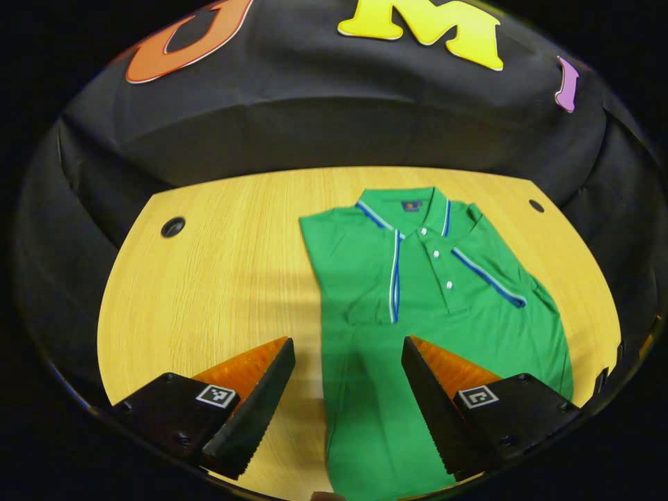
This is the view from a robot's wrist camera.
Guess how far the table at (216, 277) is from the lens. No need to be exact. 269 millimetres
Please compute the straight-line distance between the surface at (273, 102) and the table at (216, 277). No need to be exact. 336 millimetres
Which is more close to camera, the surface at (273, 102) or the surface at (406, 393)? the surface at (406, 393)
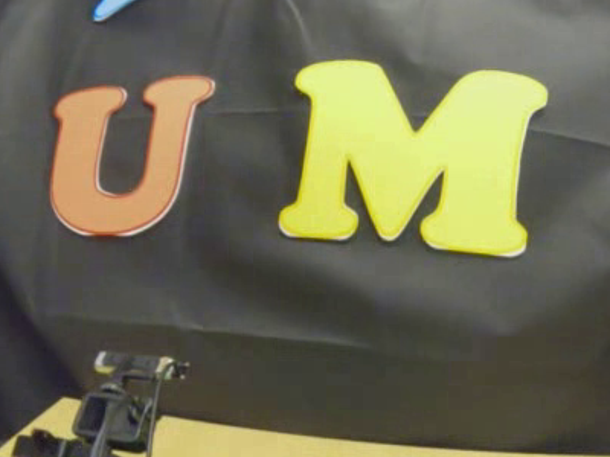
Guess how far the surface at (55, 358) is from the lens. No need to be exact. 818 millimetres
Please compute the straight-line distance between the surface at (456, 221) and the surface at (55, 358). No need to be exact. 756 millimetres
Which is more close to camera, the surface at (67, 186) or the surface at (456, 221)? the surface at (456, 221)
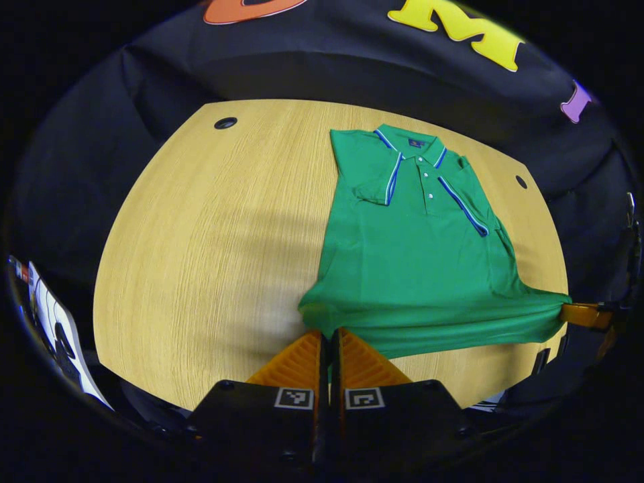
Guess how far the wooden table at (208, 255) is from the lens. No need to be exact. 269 millimetres
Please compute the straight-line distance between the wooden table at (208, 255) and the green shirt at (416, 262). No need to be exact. 290 millimetres
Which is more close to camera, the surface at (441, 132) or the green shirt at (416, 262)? the green shirt at (416, 262)
